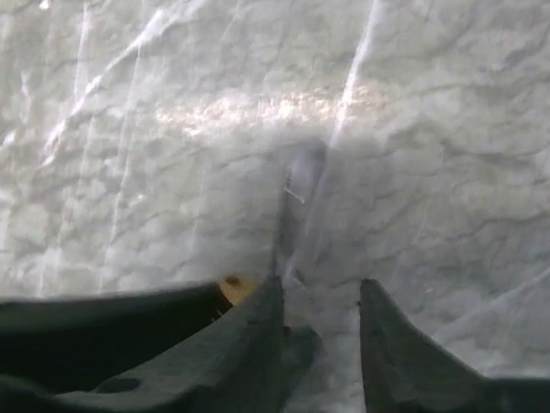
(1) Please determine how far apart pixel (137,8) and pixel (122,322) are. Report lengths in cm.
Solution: 11.3
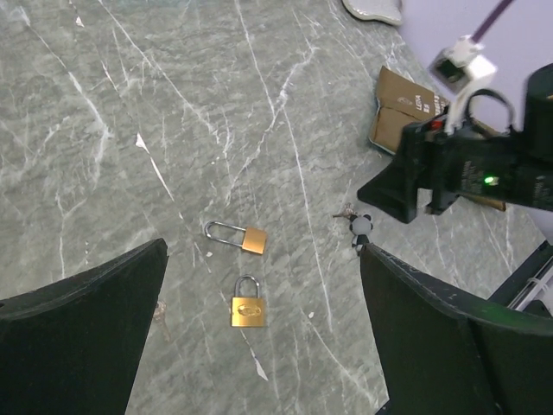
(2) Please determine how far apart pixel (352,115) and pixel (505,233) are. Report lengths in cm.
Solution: 35.0
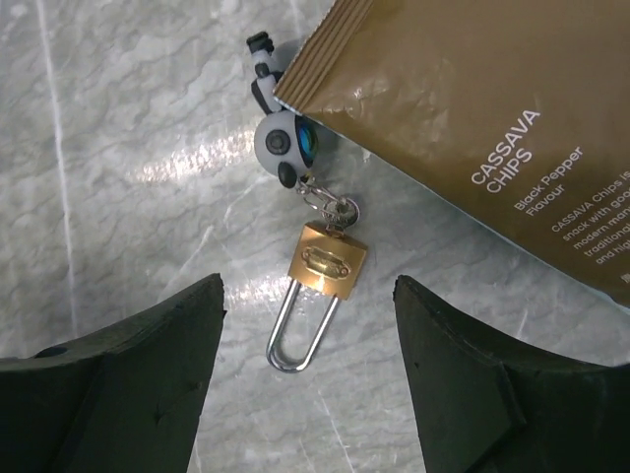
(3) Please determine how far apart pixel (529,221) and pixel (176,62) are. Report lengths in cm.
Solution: 16.0
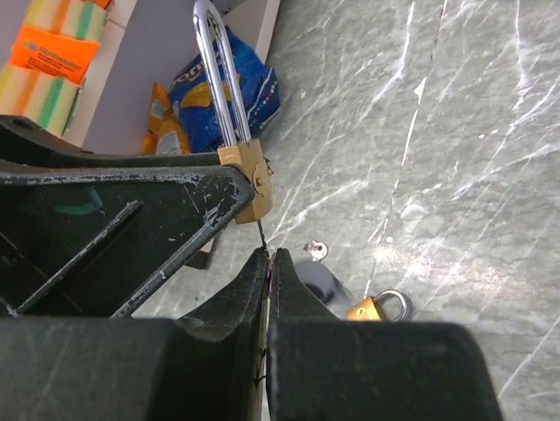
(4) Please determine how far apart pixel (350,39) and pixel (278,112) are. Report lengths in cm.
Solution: 13.9
